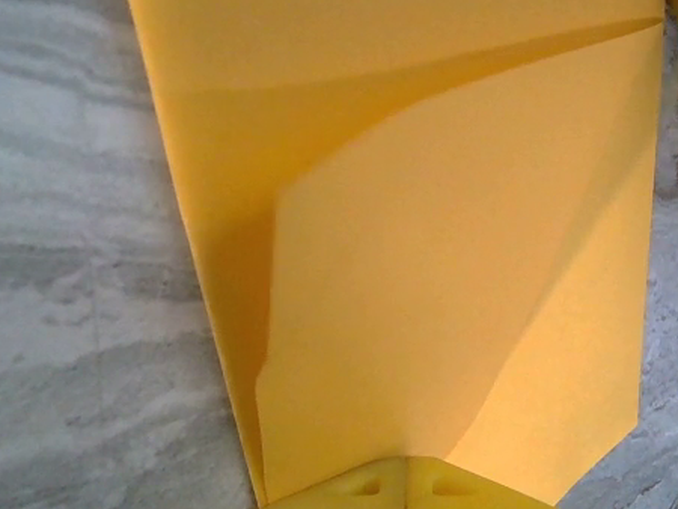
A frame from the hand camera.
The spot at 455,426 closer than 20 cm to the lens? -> Yep.
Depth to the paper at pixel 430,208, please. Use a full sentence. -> From the viewpoint of this photo, the paper at pixel 430,208 is 8 cm away.
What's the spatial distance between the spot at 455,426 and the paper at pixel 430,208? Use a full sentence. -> Measured point to point, the spot at 455,426 and the paper at pixel 430,208 are 4 cm apart.
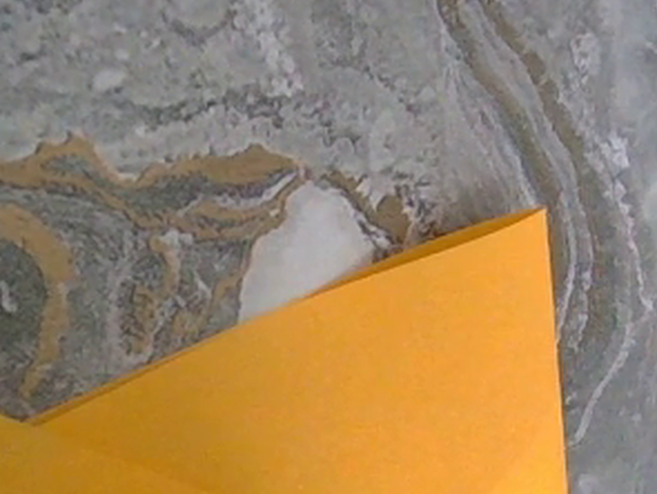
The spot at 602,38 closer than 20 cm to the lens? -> Yep.
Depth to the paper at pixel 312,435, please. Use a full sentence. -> From the viewpoint of this photo, the paper at pixel 312,435 is 9 cm away.
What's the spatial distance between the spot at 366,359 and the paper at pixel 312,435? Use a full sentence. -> Measured point to point, the spot at 366,359 and the paper at pixel 312,435 are 1 cm apart.
